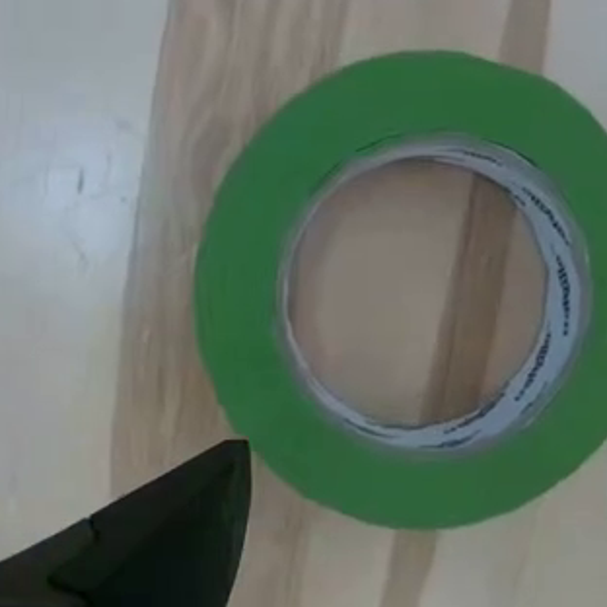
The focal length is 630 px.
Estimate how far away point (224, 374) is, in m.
0.174
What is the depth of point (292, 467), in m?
0.182
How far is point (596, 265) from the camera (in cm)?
18.0
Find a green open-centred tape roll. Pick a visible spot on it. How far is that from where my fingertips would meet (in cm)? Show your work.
Where the fingertips would meet: at (436, 466), depth ≈ 11.0 cm
Green open-centred tape roll: at (436, 106), depth ≈ 16.5 cm
Forward = object depth - fingertip depth = 16.5 - 11.0 = 5.5 cm
Right of the fingertips ≈ 0.5 cm
Down from the fingertips ≈ -8.5 cm
Total distance = √(forward² + right² + down²) = √(5.5² + 0.5² + (-8.5)²) = 10.1 cm
